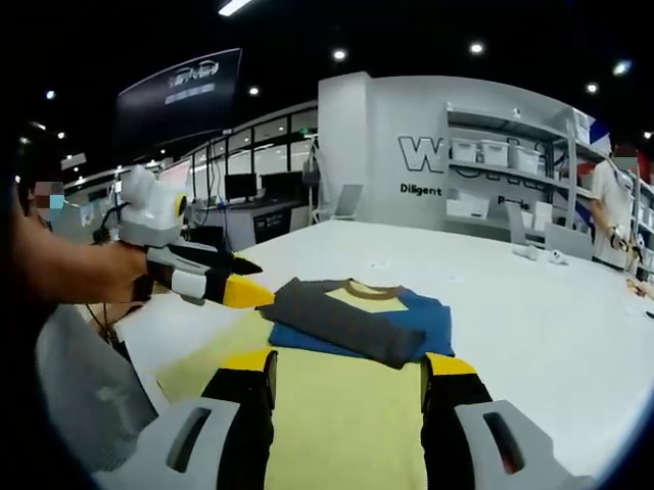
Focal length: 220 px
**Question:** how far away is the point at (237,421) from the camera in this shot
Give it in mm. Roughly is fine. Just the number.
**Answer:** 50

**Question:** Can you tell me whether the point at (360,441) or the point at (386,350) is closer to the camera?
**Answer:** point at (360,441)

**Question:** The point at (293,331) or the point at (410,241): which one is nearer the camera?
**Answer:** point at (293,331)

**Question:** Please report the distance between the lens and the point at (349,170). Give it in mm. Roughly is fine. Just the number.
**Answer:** 2565

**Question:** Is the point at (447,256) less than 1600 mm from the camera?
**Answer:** yes

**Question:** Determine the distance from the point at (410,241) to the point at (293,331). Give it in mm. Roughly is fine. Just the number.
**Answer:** 666

